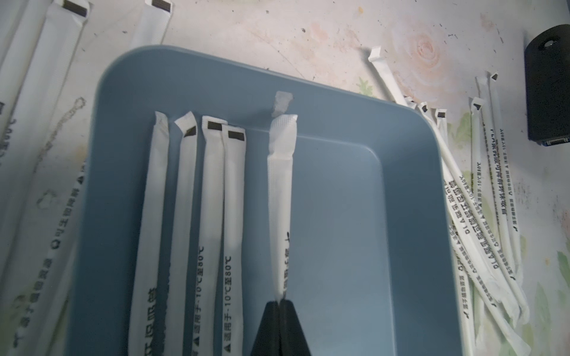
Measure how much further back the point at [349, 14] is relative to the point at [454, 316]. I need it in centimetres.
6.3 cm, approximately.
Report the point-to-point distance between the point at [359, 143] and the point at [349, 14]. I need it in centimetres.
Best guess: 11.4 cm.
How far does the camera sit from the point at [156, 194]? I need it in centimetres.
Depth: 10.3 cm.
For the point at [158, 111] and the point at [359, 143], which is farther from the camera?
The point at [359, 143] is the farther one.
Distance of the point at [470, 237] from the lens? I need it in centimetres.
Maybe 17.8 cm.
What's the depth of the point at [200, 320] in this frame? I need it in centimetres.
Looks like 10.1 cm.
